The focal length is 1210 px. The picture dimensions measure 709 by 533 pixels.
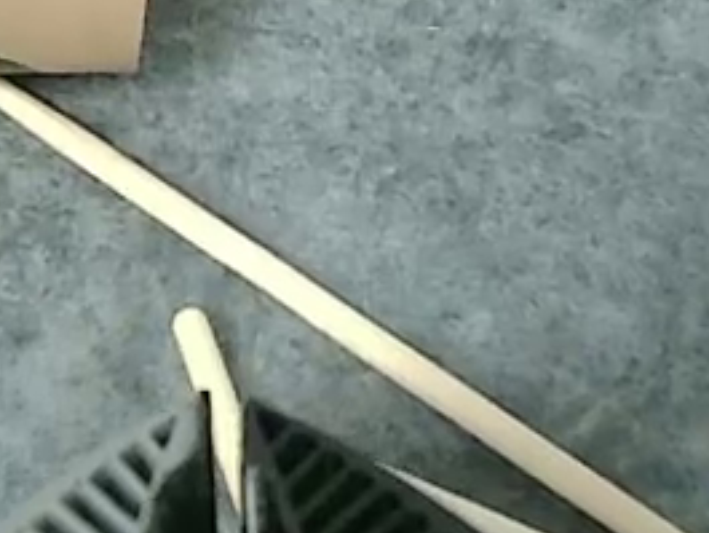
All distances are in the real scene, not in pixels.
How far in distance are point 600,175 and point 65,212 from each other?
7.4cm

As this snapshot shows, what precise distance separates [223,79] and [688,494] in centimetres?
8.3

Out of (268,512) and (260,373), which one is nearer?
(268,512)

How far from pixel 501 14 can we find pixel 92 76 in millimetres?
60

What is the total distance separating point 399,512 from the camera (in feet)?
0.349

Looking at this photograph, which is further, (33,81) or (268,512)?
(33,81)

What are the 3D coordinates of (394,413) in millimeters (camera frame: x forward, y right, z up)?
(158, 5, -19)

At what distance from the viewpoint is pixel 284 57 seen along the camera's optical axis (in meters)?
0.172

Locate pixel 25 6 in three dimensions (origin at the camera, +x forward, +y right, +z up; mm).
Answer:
(147, -40, 32)

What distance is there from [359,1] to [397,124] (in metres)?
0.020

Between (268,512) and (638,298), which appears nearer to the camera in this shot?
(268,512)

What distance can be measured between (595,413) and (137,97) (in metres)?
0.075

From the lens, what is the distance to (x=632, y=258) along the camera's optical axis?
0.168 meters

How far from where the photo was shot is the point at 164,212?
0.529 feet

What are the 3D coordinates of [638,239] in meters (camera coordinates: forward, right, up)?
(0.169, 0.039, 0.004)

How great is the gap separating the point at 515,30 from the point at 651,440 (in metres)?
0.061

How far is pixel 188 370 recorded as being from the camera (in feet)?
0.516

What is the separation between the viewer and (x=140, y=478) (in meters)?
0.111

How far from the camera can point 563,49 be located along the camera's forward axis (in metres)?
0.176

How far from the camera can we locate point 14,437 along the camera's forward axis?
153 mm

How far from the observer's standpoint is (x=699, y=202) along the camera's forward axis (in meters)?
0.171
